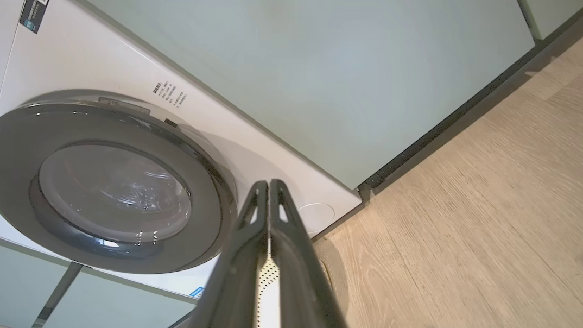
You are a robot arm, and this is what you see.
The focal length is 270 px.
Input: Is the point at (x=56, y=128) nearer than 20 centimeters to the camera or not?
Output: No
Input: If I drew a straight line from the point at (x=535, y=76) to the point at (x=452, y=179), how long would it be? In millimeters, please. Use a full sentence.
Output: The estimated distance from the point at (x=452, y=179) to the point at (x=535, y=76) is 255 millimeters.
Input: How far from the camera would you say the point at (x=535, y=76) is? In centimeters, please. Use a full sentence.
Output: The range from the camera to the point at (x=535, y=76) is 52.4 centimeters.
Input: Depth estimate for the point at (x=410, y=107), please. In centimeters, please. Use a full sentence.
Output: From where the picture was taken, the point at (x=410, y=107) is about 49.3 centimeters away.
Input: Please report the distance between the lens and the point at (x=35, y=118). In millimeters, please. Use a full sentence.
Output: The estimated depth of the point at (x=35, y=118) from the camera is 351 millimeters.
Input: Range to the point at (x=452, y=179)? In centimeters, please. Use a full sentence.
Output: In this image, the depth of the point at (x=452, y=179) is roughly 53.8 centimeters.
